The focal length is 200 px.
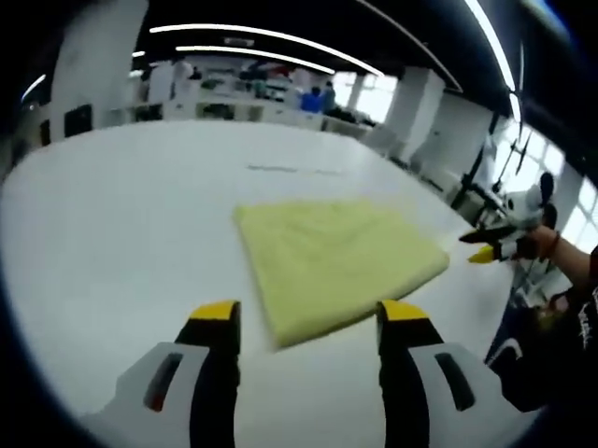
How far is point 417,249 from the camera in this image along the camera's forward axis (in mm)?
338

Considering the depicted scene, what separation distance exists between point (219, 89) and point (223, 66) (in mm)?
975

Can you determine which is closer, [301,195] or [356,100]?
[301,195]

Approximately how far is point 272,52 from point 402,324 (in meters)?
6.545

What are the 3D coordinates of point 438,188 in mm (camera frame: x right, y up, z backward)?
(2984, 737, -3763)

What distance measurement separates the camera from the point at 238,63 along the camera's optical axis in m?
4.254

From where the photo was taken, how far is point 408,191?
2.049 feet

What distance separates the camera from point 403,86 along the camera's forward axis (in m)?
3.391

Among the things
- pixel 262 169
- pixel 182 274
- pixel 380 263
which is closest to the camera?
pixel 182 274

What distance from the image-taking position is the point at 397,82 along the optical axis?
380.1 centimetres

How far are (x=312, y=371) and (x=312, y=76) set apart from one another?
6853 millimetres

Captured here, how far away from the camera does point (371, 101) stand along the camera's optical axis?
4.556 metres

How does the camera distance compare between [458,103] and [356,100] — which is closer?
[458,103]

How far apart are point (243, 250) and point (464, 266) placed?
45.1 cm

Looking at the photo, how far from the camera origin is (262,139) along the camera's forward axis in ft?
2.191

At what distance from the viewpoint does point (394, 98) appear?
12.171ft

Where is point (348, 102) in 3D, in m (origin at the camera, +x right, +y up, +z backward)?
(1.265, 3.653, -5.279)

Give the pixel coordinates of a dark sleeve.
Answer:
[577,322]
